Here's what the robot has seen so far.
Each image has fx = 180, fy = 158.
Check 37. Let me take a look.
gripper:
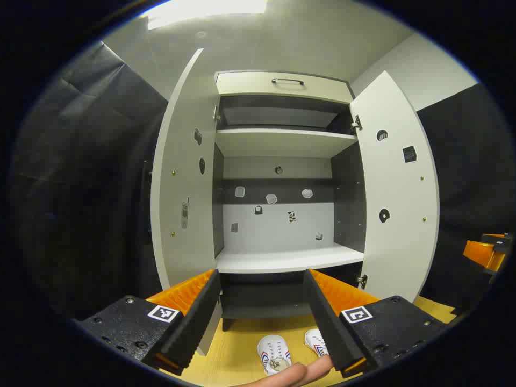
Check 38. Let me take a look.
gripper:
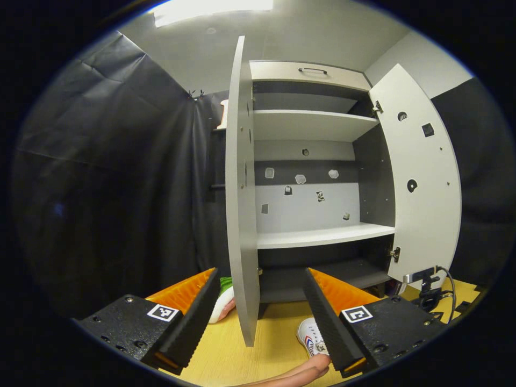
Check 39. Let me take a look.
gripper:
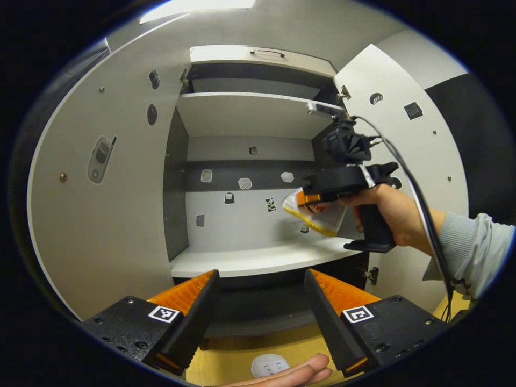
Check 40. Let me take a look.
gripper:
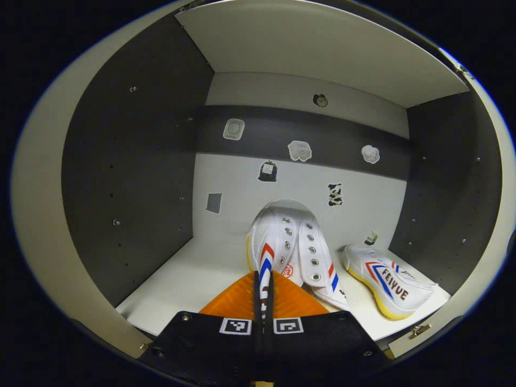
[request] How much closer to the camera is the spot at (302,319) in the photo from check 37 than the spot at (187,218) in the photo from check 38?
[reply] 0.424 m
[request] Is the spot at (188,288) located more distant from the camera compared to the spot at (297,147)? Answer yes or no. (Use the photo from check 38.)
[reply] no
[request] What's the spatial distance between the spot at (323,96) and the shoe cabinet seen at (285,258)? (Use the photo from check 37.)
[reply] ~0.656 m
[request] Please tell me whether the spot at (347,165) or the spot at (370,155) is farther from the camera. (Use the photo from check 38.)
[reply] the spot at (347,165)
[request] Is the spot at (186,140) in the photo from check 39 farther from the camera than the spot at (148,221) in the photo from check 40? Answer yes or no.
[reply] yes
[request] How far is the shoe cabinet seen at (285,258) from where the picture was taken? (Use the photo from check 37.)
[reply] ~0.534 m
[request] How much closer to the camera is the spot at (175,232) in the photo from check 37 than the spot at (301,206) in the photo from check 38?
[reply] 0.482 m
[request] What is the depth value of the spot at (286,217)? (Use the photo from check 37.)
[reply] ~0.699 m
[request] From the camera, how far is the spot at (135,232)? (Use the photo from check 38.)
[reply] ~0.538 m
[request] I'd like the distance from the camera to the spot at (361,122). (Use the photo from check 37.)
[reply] ~0.443 m
